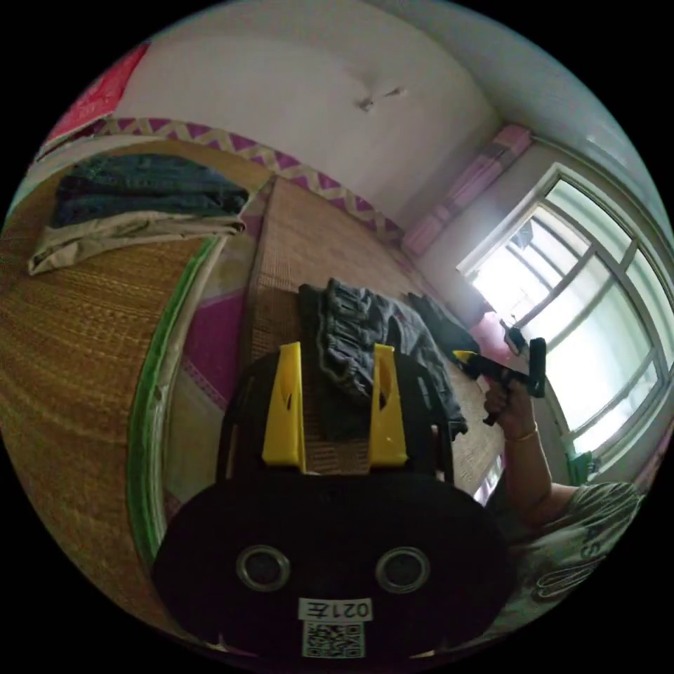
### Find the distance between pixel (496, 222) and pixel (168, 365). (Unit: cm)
252.9cm.

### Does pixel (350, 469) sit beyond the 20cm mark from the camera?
Yes.

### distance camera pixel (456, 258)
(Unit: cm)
180.7cm.

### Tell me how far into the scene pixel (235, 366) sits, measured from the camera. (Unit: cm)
25.8cm.

